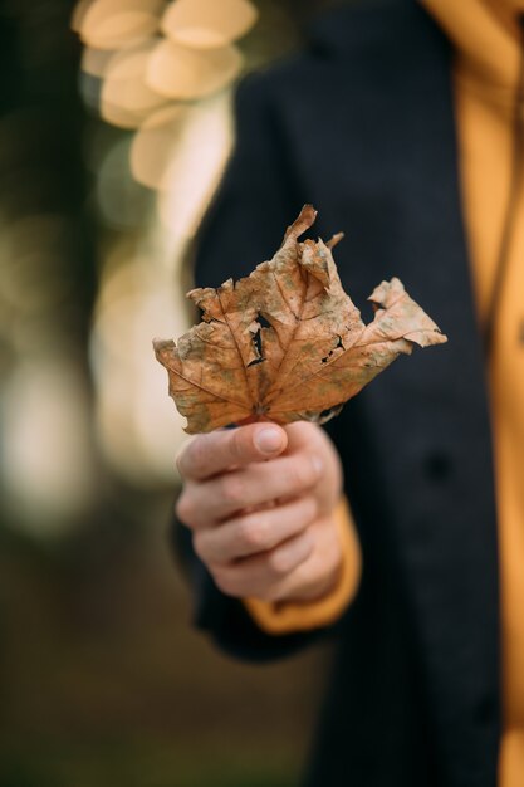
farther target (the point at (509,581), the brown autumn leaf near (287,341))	point at (509,581)
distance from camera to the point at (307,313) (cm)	65.2
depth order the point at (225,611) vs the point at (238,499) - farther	point at (225,611)
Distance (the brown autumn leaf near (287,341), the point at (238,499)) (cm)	10.9
